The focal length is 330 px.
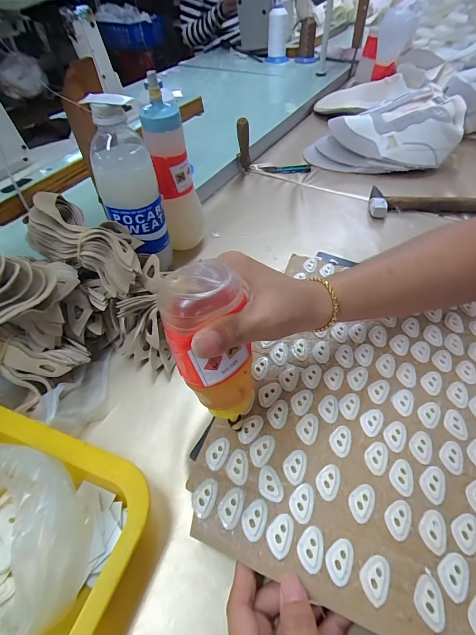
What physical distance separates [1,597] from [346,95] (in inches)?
41.88

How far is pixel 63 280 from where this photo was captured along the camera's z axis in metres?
0.317

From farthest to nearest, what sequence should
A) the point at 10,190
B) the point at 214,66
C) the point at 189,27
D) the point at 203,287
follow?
the point at 189,27 > the point at 214,66 > the point at 10,190 > the point at 203,287

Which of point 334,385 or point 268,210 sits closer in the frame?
point 334,385

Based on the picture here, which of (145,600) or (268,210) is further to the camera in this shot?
(268,210)

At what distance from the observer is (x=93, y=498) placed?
262 mm

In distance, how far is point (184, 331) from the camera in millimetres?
183

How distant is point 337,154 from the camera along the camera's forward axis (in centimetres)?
62.1

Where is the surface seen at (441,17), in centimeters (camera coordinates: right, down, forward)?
(64.2, -94.8, 103.5)

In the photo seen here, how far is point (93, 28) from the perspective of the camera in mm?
620

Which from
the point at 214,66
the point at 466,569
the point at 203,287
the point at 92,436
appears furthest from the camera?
the point at 214,66

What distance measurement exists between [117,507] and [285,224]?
42.8 centimetres

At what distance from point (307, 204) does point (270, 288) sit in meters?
0.389

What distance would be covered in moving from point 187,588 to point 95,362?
22.4cm

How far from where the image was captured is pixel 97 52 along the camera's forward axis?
2.081 feet

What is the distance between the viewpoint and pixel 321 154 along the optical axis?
24.78 inches

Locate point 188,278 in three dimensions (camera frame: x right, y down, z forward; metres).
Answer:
(-0.029, -0.023, 0.192)

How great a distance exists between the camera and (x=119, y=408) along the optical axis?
0.325 metres

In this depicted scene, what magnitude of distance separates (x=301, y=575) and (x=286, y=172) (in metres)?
0.613

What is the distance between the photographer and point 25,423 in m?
0.273

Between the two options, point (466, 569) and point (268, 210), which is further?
point (268, 210)

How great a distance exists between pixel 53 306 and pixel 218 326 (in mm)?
198

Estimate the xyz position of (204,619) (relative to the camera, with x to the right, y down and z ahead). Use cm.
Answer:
(-2.2, 20.4, 22.1)
